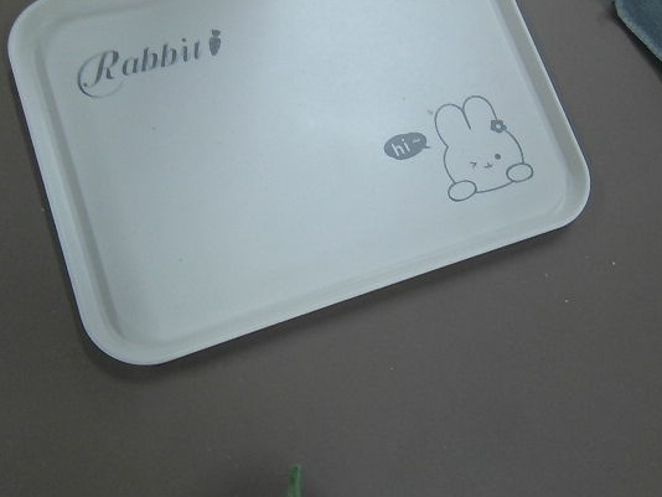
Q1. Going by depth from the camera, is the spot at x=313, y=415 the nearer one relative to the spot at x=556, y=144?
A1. yep

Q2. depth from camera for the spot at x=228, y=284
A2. roughly 32.1 centimeters

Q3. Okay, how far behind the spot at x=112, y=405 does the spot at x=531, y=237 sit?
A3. roughly 4.7 centimeters

